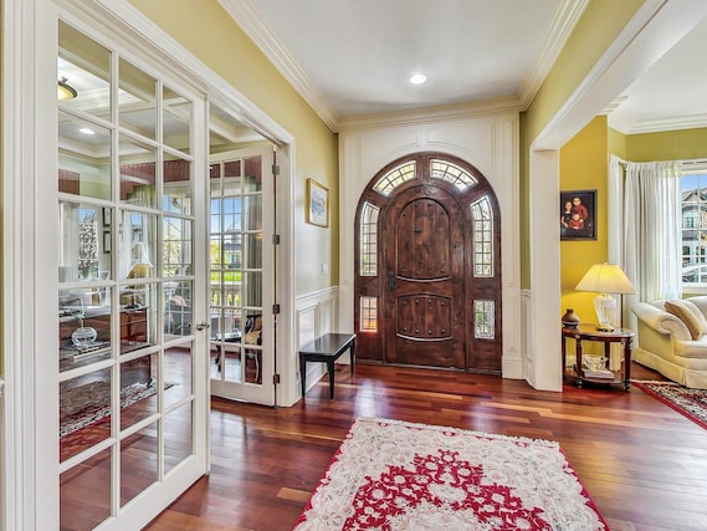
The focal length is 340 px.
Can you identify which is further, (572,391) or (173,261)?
(572,391)

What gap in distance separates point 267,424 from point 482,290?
8.46 ft

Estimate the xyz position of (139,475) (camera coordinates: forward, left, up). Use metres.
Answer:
(1.64, 1.01, -1.00)

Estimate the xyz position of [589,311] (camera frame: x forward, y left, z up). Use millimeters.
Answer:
(3878, -2658, -518)

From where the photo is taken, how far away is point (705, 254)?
4258 millimetres

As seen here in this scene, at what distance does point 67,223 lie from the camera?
1314 mm

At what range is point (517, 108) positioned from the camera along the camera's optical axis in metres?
3.61

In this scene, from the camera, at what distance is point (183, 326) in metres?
1.90

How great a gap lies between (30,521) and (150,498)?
601 mm

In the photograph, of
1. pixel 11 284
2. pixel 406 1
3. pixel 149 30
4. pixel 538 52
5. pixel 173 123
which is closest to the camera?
pixel 11 284

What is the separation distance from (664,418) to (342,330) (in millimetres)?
2992

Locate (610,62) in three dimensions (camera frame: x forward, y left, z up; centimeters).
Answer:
(187, -140, 110)

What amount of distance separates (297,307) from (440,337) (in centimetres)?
178

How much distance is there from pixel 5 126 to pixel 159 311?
95 centimetres

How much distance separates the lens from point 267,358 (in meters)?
3.01

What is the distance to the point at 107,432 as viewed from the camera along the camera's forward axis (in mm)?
1487

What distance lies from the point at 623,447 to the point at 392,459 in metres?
1.57

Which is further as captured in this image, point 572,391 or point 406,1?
point 572,391

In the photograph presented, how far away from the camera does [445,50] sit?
8.97 feet

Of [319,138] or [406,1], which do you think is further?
[319,138]

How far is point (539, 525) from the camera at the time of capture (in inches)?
63.5

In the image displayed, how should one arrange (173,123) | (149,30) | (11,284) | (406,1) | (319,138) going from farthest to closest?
(319,138) → (406,1) → (173,123) → (149,30) → (11,284)

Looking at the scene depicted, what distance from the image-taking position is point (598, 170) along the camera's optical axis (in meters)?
3.83
